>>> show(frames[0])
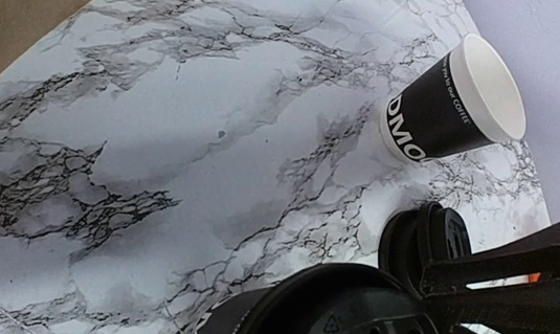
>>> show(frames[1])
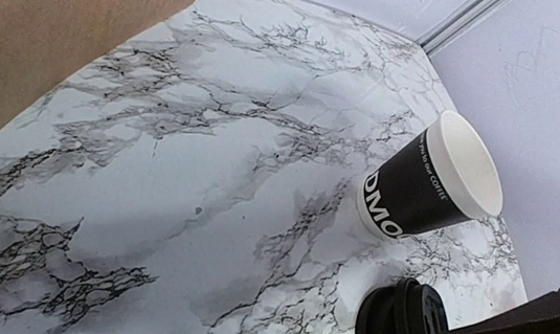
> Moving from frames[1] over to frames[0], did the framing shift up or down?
down
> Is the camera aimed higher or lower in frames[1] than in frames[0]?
higher
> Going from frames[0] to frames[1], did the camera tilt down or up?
up
